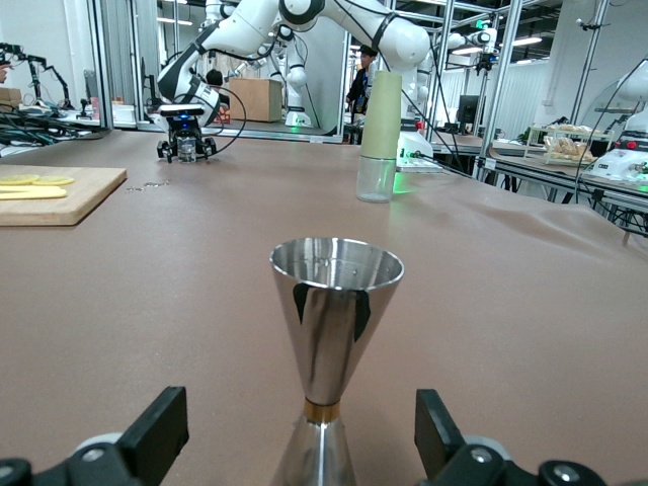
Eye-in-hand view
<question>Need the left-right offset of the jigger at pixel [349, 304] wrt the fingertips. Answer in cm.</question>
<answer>1.7 cm to the right</answer>
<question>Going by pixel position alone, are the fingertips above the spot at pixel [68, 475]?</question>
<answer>yes</answer>
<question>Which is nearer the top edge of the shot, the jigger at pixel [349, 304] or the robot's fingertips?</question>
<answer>the jigger at pixel [349, 304]</answer>
